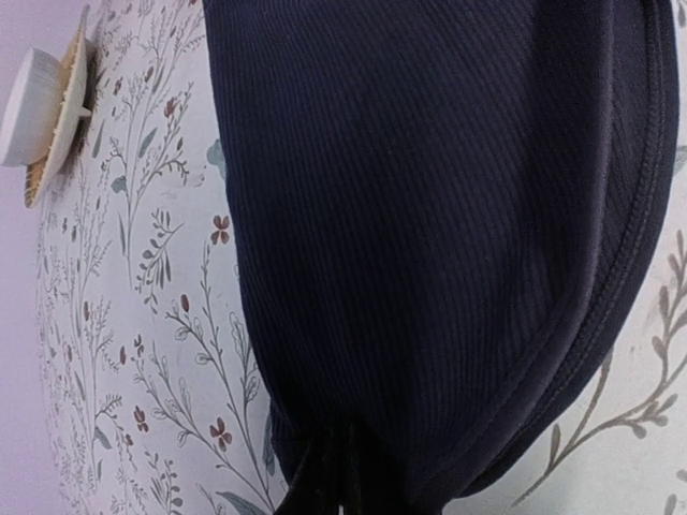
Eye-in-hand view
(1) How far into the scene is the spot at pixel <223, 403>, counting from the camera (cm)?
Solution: About 13.1 cm.
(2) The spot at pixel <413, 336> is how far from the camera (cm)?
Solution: 8.2 cm, roughly.
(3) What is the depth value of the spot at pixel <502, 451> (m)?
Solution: 0.071 m or so.
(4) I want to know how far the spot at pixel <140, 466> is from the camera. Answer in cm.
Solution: The depth is 17.7 cm.
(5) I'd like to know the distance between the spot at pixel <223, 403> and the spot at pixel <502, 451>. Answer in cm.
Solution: Roughly 10.4 cm in a straight line.
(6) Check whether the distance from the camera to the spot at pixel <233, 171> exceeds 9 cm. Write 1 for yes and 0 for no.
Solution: 1
